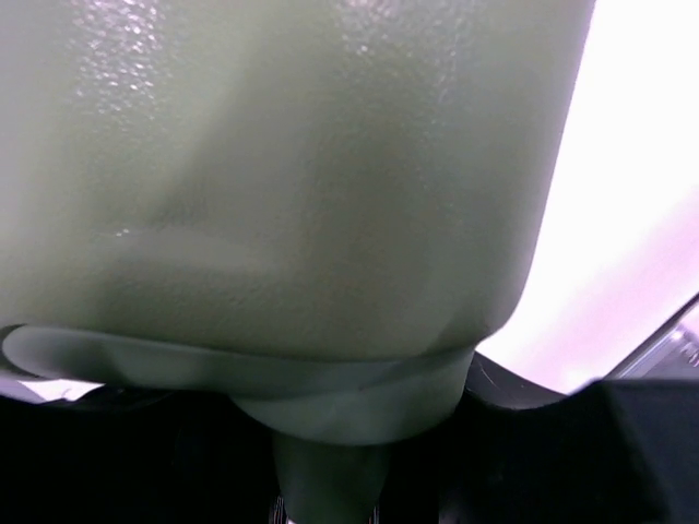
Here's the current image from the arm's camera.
Input: What's the camera depth reading for point (433, 202)?
Output: 2.5 inches
Input: camera to point (558, 293) distance pls
Output: 11.2 inches
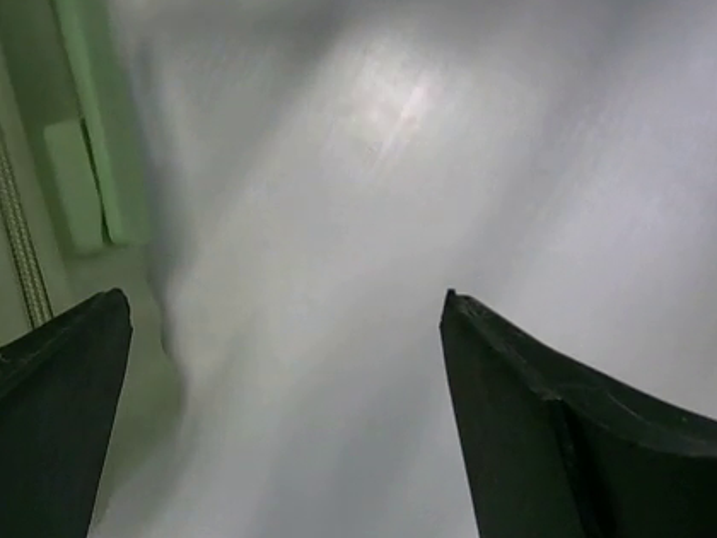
Input: What's the camera depth reading for point (332, 391)?
Output: 11.9 inches
Input: camera to point (86, 9) distance pls
Output: 9.7 inches
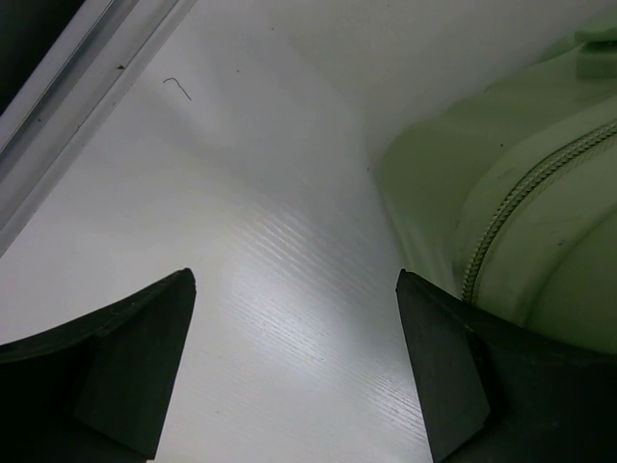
Input: What's the camera depth reading for point (355, 80)?
Output: 8.3 inches
Input: camera to point (95, 313) distance pls
Output: 3.9 inches
